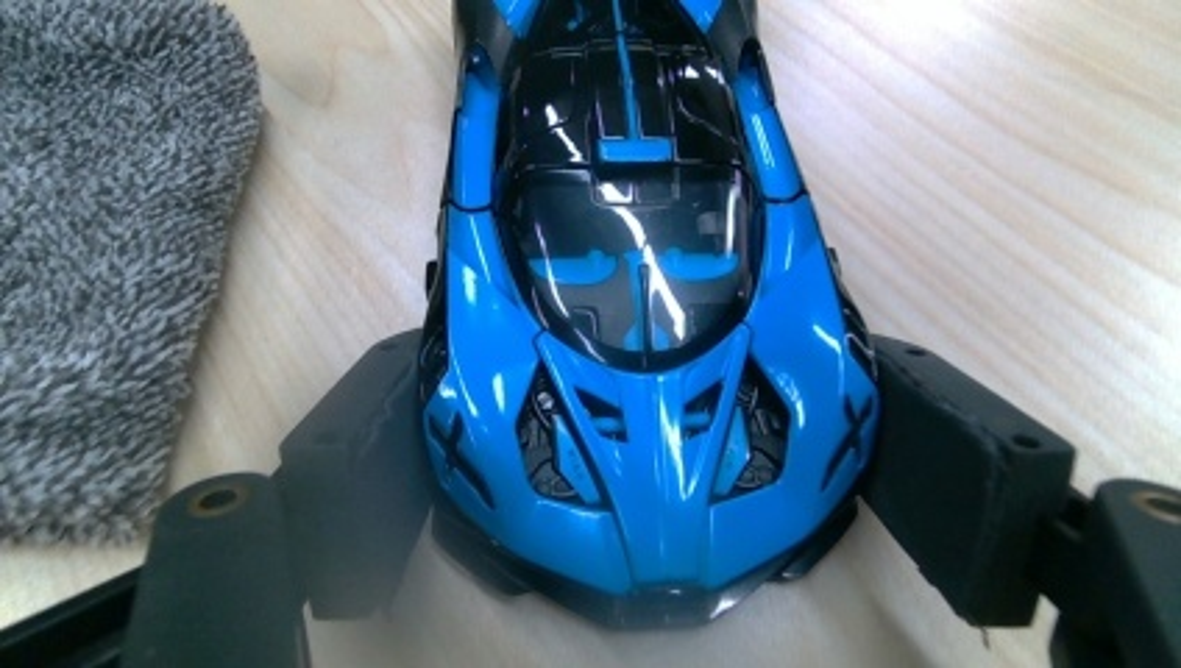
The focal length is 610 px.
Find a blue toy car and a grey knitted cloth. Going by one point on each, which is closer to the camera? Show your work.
Blue toy car: pixel (644, 357), depth ≈ 7.6 cm
Grey knitted cloth: pixel (129, 76), depth ≈ 14.3 cm
Depths: 7.6 < 14.3
Answer: blue toy car
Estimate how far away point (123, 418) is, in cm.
10.8
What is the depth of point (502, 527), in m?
0.070
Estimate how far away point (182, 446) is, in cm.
10.6
